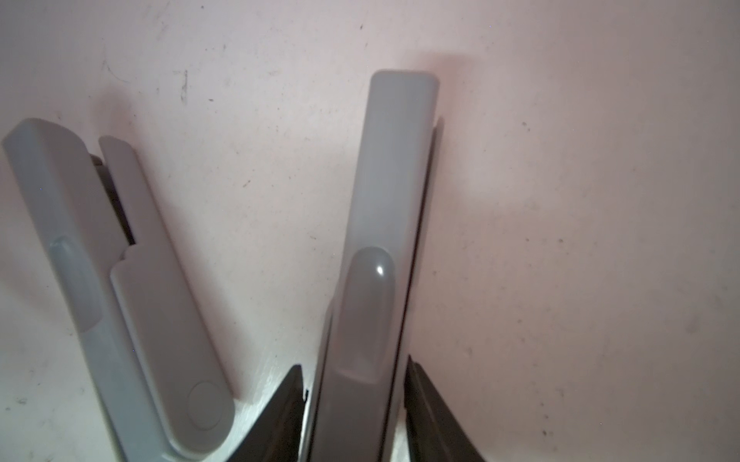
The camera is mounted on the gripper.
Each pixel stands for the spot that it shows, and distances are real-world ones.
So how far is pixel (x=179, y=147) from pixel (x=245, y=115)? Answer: Around 3.9 cm.
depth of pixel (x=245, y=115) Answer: I'd say 12.6 cm.
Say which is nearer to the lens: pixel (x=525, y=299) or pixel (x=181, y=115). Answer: Pixel (x=525, y=299), it seems.
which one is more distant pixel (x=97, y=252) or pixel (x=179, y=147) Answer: Pixel (x=179, y=147) is the more distant one.
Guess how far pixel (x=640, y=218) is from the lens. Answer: It's about 9.3 cm away.
